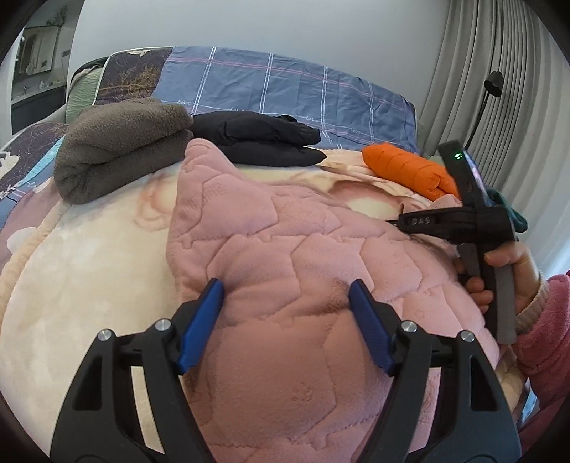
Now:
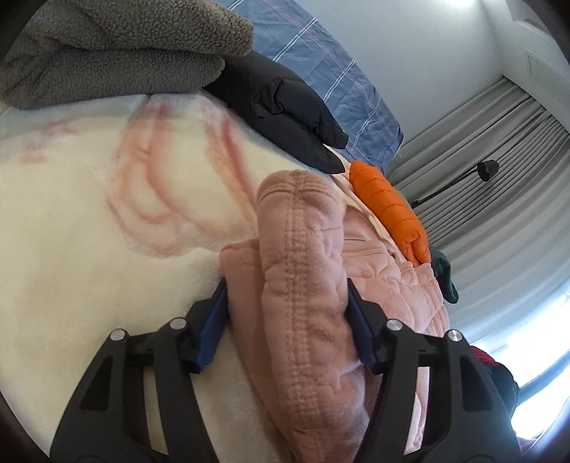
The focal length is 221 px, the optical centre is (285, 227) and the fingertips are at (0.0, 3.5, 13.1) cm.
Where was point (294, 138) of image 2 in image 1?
[255, 153]
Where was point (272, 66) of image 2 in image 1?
[218, 116]
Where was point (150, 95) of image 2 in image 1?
[154, 172]
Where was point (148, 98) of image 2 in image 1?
[153, 174]
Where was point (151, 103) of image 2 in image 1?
[154, 175]
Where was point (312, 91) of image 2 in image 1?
[256, 115]
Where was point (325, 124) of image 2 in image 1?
[282, 131]
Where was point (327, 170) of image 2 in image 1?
[305, 163]
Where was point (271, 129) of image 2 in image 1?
[233, 155]
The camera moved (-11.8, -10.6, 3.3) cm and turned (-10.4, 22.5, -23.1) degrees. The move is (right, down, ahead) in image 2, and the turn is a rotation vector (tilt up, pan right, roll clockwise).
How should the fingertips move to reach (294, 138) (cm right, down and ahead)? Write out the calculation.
Same point in image 1: (255, 153)
Lens distortion: small
Without the rotation = (255, 153) rotated by (10.4, -22.5, 23.1) degrees = (202, 66)
Parallax in x = 202 - 294 = -92 px
Pixels from centre = 202 - 285 = -83 px
Depth = (focal length · move right - pixels from centre · move ahead) / parallax = (221 · (-11.8) - (-83) · 3.3) / (-92) = (-2607.8 - (-273.9)) / (-92) = -2333.9 / (-92) = 25.4 cm
Right of the camera ≈ 1.1 cm
Down from the camera ≈ -10.9 cm
From the fingertips = (right, down, depth) - fingertips = (1.1, -10.9, 25.4) - (0.0, 3.5, 13.1) = (1.1, -14.4, 12.3) cm
Would the fingertips close on that exact spot? no
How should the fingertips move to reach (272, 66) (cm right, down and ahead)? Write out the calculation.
Same point in image 1: (218, 116)
Lens distortion: noticeable, but triangulation still works here
Without the rotation = (218, 116) rotated by (10.4, -22.5, 23.1) degrees = (170, -15)
Parallax in x = 170 - 272 = -102 px
Pixels from centre = 170 - 285 = -115 px
Depth = (focal length · move right - pixels from centre · move ahead) / parallax = (221 · (-11.8) - (-115) · 3.3) / (-102) = (-2607.8 - (-379.5)) / (-102) = -2228.3 / (-102) = 21.8 cm
Right of the camera ≈ -1.6 cm
Down from the camera ≈ -19.9 cm
From the fingertips = (right, down, depth) - fingertips = (-1.6, -19.9, 21.8) - (0.0, 3.5, 13.1) = (-1.6, -23.4, 8.7) cm
Would the fingertips close on that exact spot? no
